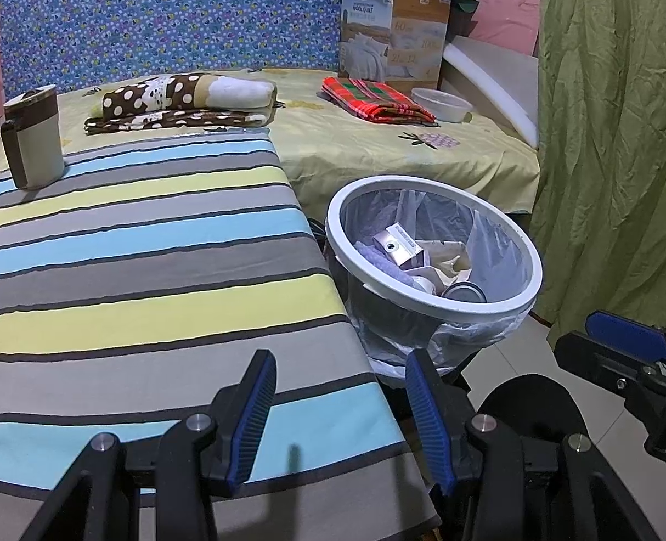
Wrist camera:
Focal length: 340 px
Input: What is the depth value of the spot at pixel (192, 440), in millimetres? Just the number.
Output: 68
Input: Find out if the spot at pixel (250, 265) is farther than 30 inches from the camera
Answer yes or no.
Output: no
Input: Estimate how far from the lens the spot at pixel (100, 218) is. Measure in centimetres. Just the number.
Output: 30
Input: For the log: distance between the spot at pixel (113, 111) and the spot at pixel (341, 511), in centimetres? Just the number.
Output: 92
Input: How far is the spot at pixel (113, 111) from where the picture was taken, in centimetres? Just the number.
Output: 65
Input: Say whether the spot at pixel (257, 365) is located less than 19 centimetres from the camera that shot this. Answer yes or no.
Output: yes
